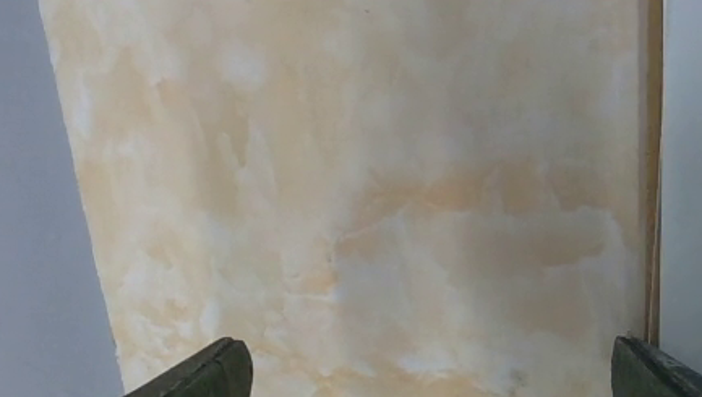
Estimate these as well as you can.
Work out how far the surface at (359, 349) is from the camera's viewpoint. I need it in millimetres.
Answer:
189 millimeters
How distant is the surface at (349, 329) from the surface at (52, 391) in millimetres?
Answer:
161 millimeters
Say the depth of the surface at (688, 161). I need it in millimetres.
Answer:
127 millimeters
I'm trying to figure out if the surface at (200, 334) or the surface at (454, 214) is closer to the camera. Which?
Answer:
The surface at (454, 214)
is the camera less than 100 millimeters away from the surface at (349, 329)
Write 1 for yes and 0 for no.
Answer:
0
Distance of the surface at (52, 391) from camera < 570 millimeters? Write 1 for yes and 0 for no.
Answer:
1
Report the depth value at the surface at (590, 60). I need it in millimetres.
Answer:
139 millimeters
